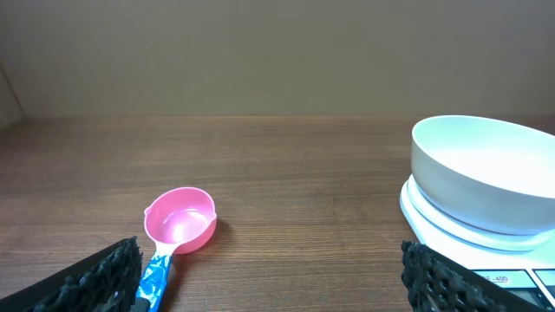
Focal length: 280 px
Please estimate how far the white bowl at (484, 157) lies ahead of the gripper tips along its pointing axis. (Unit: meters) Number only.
0.251

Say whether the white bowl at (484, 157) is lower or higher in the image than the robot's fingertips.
higher

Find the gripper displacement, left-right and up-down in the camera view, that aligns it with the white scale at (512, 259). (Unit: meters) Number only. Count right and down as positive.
0.224, 0.133

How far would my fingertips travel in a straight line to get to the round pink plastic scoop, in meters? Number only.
0.265

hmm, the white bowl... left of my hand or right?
right

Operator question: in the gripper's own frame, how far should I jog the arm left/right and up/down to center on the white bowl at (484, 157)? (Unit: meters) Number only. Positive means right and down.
0.264, 0.085

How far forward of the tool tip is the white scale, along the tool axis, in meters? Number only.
0.126

